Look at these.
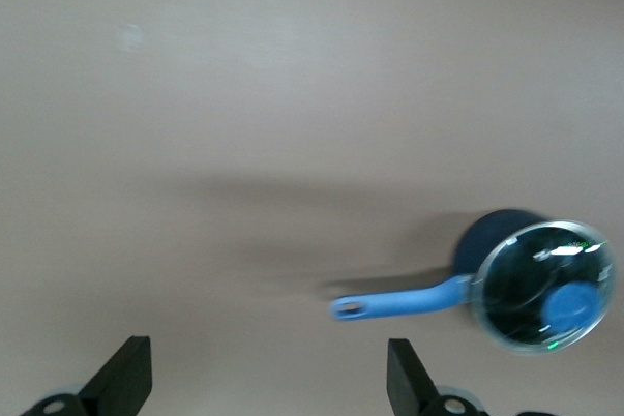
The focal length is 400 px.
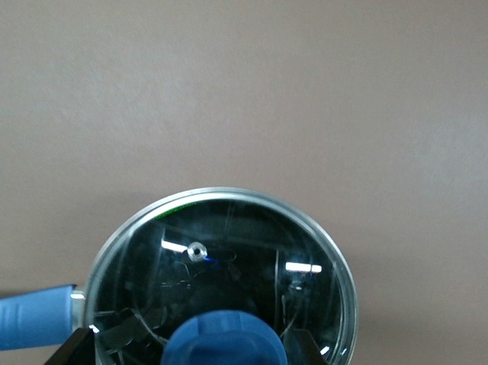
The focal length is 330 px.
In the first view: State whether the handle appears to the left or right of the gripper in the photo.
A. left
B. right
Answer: B.
